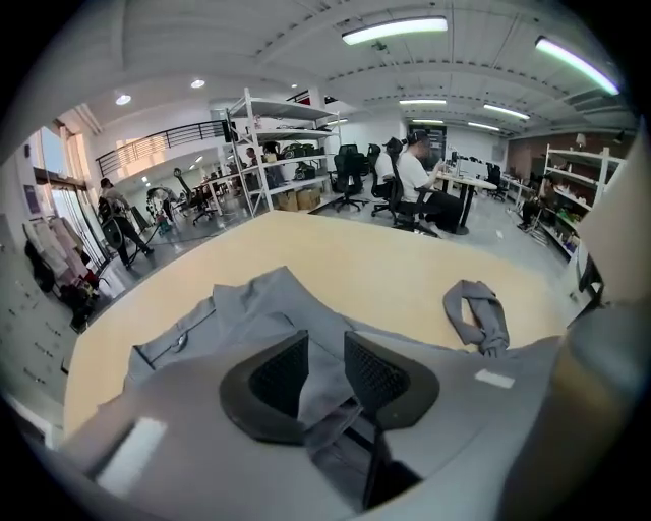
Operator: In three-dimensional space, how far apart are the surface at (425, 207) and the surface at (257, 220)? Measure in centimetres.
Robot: 171.4 centimetres
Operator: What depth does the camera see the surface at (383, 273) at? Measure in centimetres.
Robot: 26.8 centimetres
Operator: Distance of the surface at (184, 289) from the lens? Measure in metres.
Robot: 0.283 metres
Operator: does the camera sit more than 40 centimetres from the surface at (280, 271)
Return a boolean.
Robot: false
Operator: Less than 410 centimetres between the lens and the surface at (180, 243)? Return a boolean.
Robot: true
